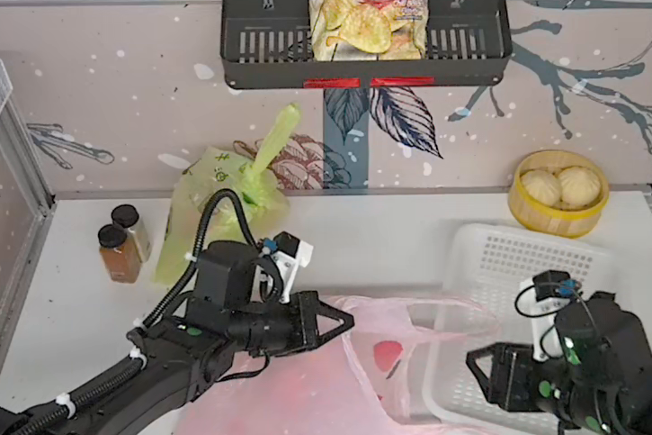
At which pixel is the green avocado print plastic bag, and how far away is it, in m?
(215, 168), 0.985 m
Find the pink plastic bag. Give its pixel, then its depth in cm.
(326, 413), 87.5 cm
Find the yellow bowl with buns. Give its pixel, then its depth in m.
(554, 193), 1.152 m
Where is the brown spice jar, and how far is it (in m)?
(120, 257), 1.058 m
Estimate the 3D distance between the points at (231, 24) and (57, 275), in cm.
52.1
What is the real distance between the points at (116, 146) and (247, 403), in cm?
56.9
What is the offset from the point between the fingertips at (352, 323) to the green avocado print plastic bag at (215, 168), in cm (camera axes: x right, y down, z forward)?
-20.0, -21.6, 14.5
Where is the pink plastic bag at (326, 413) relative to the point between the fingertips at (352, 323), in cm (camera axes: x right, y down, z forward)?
-3.4, 12.4, 3.4
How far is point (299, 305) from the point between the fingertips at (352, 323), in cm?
10.9
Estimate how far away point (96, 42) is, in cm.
104.8
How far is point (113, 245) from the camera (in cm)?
104.5
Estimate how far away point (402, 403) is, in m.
0.913
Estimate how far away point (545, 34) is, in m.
1.056
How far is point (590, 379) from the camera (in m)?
0.573
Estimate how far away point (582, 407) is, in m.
0.601
